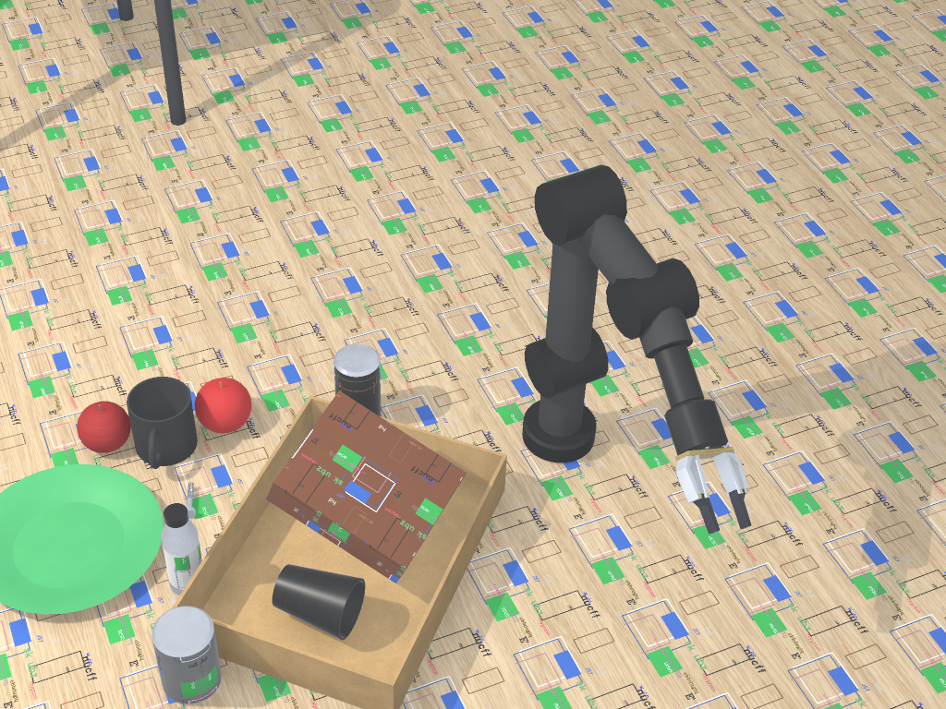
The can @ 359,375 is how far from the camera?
207 centimeters

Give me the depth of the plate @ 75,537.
200 centimeters

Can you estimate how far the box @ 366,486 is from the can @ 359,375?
23 centimeters

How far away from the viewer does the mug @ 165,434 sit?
205 centimeters

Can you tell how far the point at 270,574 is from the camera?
196 centimeters

